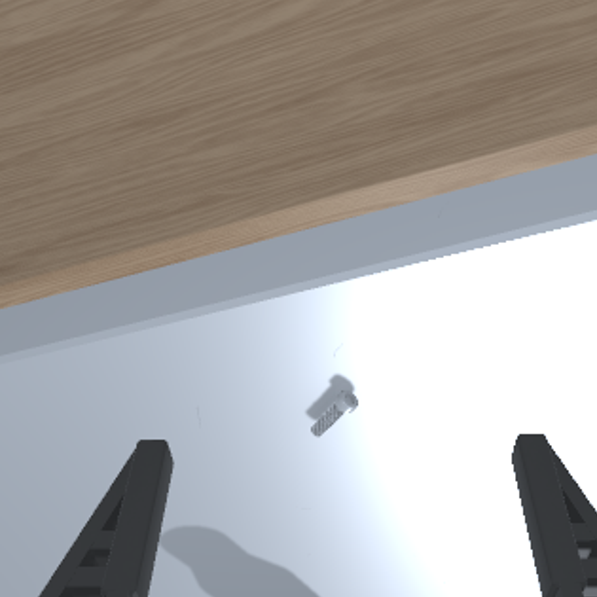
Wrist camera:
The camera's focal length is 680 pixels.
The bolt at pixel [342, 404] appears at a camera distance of 236 millimeters.
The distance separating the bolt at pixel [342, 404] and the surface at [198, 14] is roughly 714 millimeters.
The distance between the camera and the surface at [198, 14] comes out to 828 millimeters.
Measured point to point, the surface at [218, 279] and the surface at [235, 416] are 57 millimeters apart.
